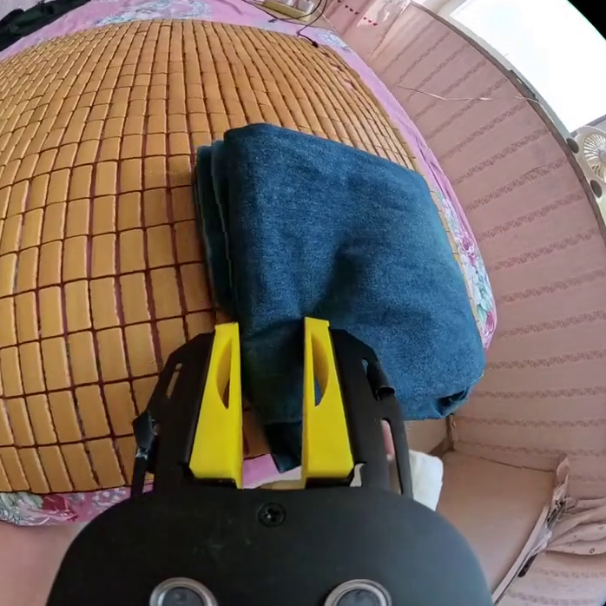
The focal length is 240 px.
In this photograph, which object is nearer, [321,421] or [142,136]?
[321,421]

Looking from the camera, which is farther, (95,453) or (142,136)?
(142,136)

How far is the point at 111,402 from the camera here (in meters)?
0.133

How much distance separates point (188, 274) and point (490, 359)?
125.6 centimetres

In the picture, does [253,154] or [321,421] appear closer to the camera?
[321,421]

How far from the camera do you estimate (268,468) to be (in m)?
0.189

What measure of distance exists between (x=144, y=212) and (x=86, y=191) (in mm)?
67

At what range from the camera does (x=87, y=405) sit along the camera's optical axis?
12.3 cm

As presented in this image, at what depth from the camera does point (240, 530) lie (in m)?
0.036

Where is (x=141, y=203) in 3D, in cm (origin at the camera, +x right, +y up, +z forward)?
(-14.0, 9.2, 17.7)

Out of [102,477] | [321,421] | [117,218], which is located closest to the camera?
[321,421]

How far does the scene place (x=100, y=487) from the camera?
10.9 cm

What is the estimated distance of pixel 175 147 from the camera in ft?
0.673

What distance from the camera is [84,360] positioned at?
13.1cm

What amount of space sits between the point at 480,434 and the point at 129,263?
1.505 metres

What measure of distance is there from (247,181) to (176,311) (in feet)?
0.357

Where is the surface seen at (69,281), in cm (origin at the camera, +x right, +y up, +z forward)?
(-18.4, 2.2, 13.7)

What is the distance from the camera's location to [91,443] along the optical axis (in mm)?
117

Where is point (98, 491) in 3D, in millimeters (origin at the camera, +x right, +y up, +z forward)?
(-156, -146, 109)

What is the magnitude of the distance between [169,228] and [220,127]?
15.5cm

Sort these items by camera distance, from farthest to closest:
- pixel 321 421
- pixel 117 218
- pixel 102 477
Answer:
pixel 117 218 → pixel 102 477 → pixel 321 421

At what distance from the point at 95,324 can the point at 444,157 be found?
4.442 feet

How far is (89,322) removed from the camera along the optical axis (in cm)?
13.9
